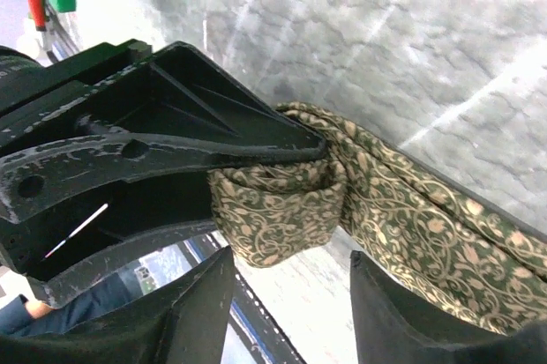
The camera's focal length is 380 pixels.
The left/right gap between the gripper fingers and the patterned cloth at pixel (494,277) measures 6.8 cm right.
